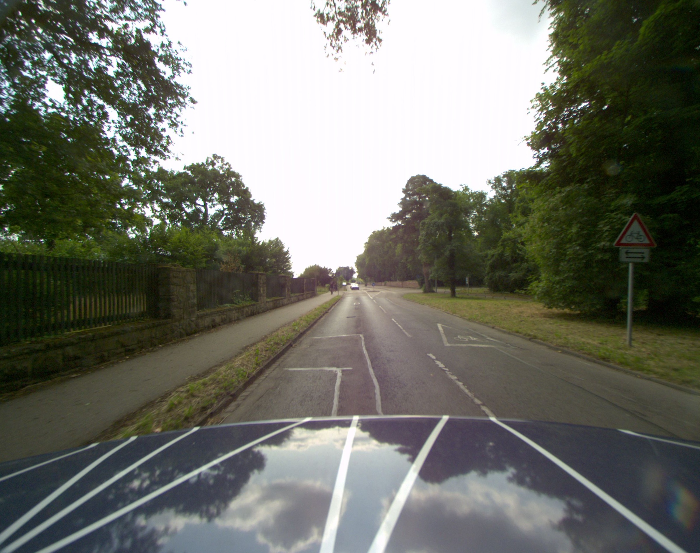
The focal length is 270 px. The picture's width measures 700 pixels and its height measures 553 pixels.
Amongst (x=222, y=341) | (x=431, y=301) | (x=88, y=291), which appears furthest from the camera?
(x=431, y=301)

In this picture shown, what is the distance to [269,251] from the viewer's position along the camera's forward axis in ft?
126

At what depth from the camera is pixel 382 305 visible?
1870 cm

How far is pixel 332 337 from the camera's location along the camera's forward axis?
852 centimetres

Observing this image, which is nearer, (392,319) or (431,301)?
(392,319)

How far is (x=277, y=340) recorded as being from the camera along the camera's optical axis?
24.7 feet

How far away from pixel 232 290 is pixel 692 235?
16279 mm

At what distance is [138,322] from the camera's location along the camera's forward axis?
6260 millimetres

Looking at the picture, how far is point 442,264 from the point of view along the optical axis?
25.9 m

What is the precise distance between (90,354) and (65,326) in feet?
2.06

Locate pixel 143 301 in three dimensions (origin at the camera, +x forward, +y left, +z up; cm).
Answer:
(641, 489, -59)

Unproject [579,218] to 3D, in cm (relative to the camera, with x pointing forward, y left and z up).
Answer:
(985, -862, 219)

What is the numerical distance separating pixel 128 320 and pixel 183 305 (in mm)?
1473

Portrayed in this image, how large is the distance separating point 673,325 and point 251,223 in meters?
54.8

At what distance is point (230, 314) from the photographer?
1008cm

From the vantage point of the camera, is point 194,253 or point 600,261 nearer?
point 600,261

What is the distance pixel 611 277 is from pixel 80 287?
14.1 metres

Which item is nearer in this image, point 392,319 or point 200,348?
point 200,348

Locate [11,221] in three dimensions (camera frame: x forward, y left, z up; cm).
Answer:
(592, 727, 118)

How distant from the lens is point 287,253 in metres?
39.1

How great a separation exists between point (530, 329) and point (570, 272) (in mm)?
2315

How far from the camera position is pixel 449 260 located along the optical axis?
25089 mm

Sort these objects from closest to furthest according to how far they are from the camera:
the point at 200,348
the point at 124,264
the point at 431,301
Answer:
1. the point at 200,348
2. the point at 431,301
3. the point at 124,264
